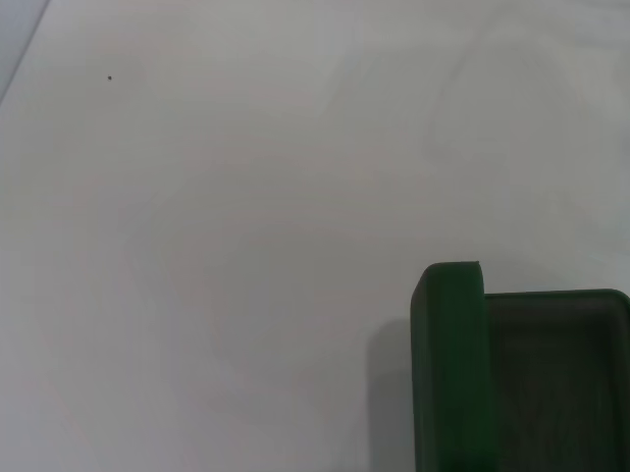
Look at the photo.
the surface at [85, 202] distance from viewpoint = 34.7 cm.
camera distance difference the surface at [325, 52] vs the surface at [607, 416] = 9.1 cm.
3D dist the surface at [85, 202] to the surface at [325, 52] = 15.6 cm.
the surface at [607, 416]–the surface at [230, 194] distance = 19.9 cm.
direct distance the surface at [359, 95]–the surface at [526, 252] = 11.6 cm.
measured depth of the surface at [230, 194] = 32.4 cm.
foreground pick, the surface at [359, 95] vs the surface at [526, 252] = The surface at [526, 252].
